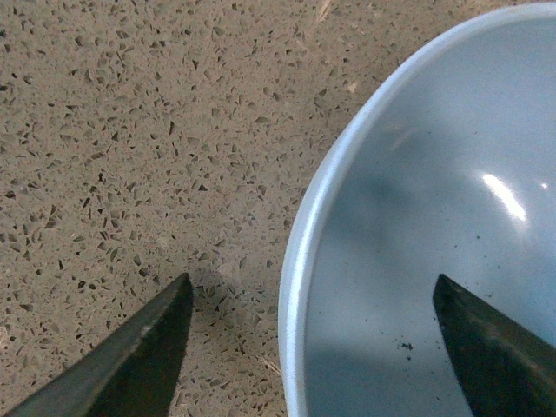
How far is pixel (x=82, y=159) from me, looking through this camera? Roughly is fine.
Answer:
About 97mm.
How far is pixel (x=513, y=238) from me, looking through this camera? Roughly is fine.
Answer:
About 130mm.
How far is pixel (x=511, y=352) from me, looking through this camera? Roughly is fine.
Answer:
About 71mm.
How far is pixel (x=97, y=195) from me, looking through this camera? Roughly is fine.
Answer:
About 98mm.
How far is pixel (x=250, y=36) from me, looking through this camera? Roughly is fine.
Answer:
About 113mm.
How far is pixel (x=355, y=330) from me, looking through this camera? Roughly is fine.
Answer:
About 115mm.
